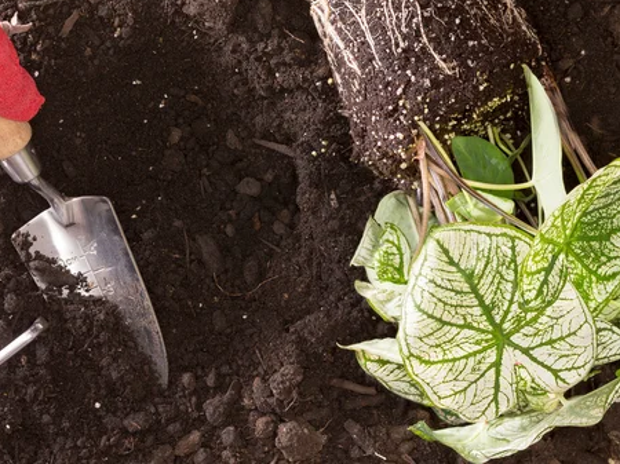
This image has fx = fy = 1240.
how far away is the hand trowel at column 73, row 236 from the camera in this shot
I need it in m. 1.006
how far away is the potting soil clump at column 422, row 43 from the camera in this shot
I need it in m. 0.891
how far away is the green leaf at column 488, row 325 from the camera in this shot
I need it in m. 0.771
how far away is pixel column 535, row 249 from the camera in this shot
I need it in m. 0.762
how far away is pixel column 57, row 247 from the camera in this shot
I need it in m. 1.008
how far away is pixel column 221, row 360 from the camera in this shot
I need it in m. 1.012
